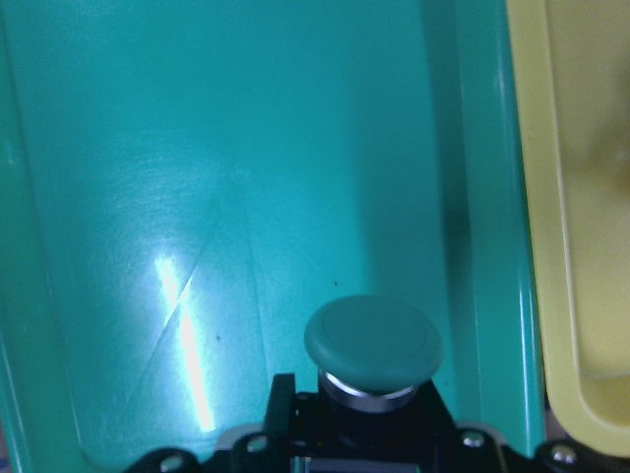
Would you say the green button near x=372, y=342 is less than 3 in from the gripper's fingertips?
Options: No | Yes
Yes
